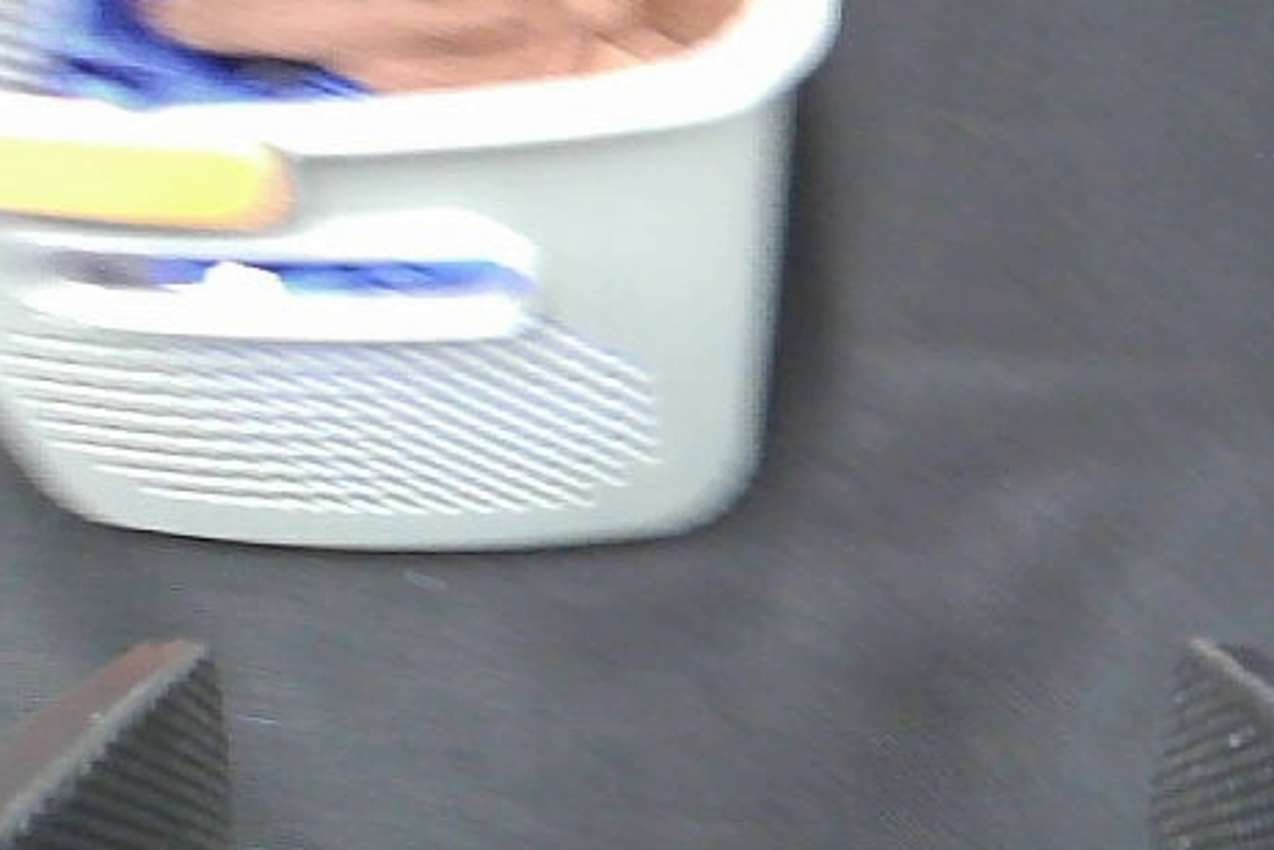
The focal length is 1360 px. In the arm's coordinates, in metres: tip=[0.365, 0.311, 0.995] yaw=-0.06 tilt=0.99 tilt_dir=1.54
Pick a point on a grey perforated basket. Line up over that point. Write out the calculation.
Grey perforated basket: pixel (370, 335)
Going straight down, the gripper lands: below the picture
Error right in the picture ≈ -0.082 m
Error up in the picture ≈ 0.159 m
Picture right, in the arm's axes = (cos(yaw), sin(yaw)) = (cos(-0.06), sin(-0.06)) = (0.998, -0.060)
Picture up, in the arm's axes = (-sin(yaw), cos(yaw)) = (0.060, 0.998)
Move = error right × picture right + error up × picture up = -0.082 × (0.998, -0.060) + 0.159 × (0.060, 0.998) = (-0.072, 0.164) m
Target = tip + move = (0.365, 0.311) + (-0.072, 0.164) = (0.293, 0.475) m
Length of the move = √((-0.072)² + 0.164²) = 0.179 m
Lined up before the move (within 0.02 m)? 0.179 ≥ 0.02, so no
